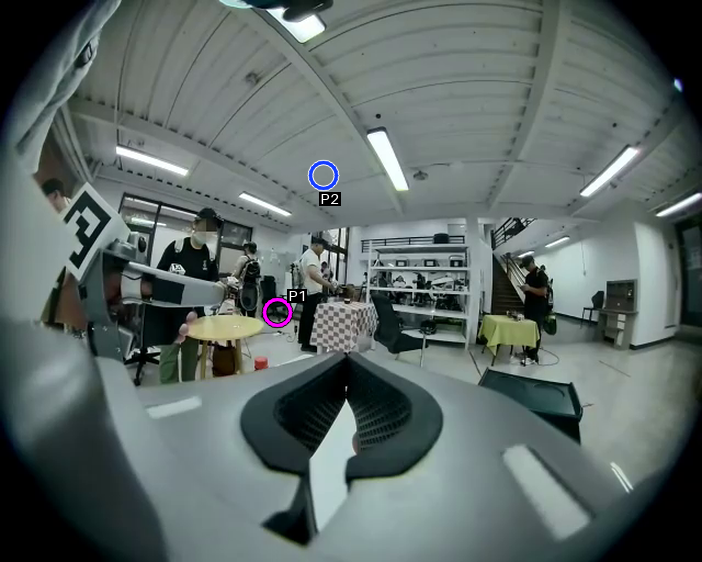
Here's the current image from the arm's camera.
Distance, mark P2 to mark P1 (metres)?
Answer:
About 3.83 metres
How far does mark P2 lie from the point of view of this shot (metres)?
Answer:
About 2.67 metres
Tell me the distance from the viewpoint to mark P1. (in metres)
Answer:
About 4.63 metres
